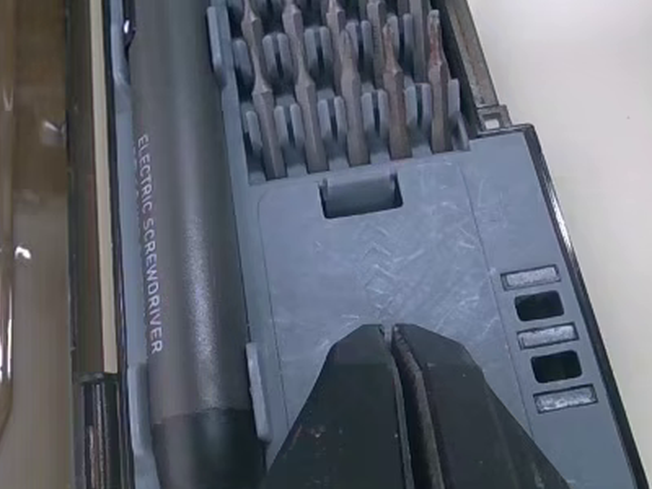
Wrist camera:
**If I'm looking through this camera, how far away is the spot at pixel <113, 432>? Round it. Tell me briefly.**
0.11m or so.

**If I'm looking through this camera, how far away is the spot at pixel <4, 106>? Round it. Tell me briefly.**
0.15m or so.

**If I'm looking through this camera, how far away is the spot at pixel <351, 136>? Round it. Tell me briefly.**
0.13m or so.

**If I'm looking through this camera, how far away is the spot at pixel <414, 383>? Round it. Tell me briefly.**
0.08m or so.

**If I'm looking through this camera, how far away is the spot at pixel <639, 232>? Round it. Tell me briefly.**
0.13m or so.

